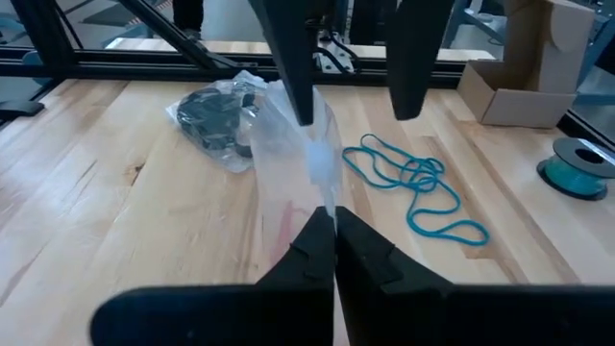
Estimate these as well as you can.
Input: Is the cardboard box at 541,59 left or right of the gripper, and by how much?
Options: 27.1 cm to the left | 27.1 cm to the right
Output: 27.1 cm to the right
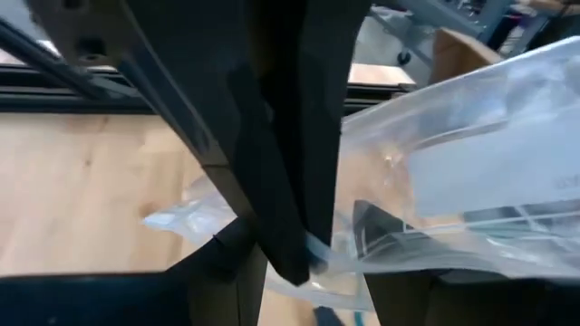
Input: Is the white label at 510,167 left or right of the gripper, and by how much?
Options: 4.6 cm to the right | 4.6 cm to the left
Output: 4.6 cm to the right
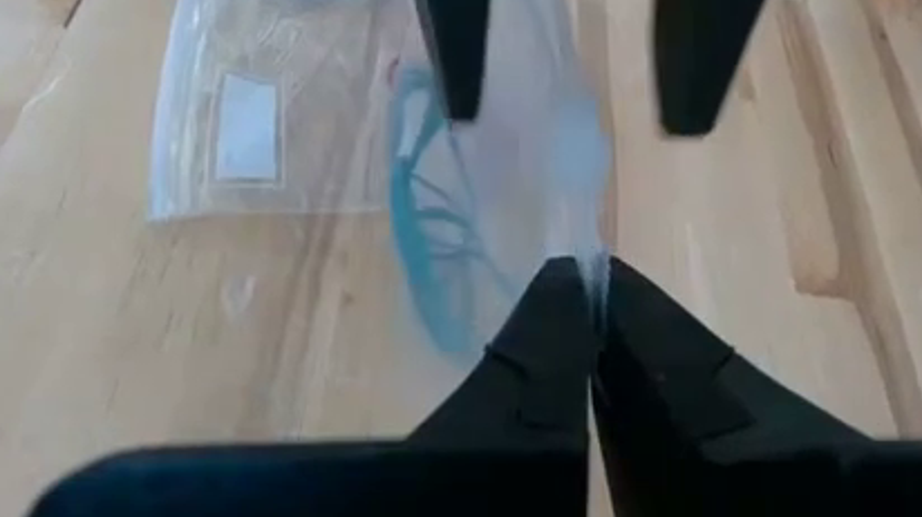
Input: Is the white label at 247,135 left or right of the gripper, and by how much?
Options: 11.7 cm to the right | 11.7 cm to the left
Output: 11.7 cm to the left
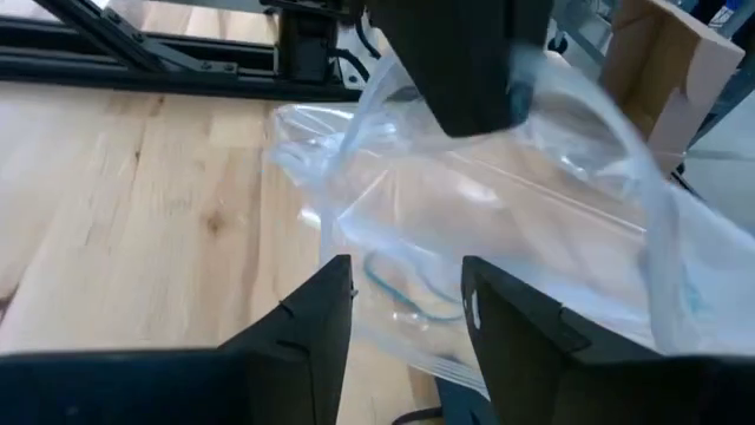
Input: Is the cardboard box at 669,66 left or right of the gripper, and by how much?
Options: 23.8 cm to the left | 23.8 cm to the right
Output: 23.8 cm to the right
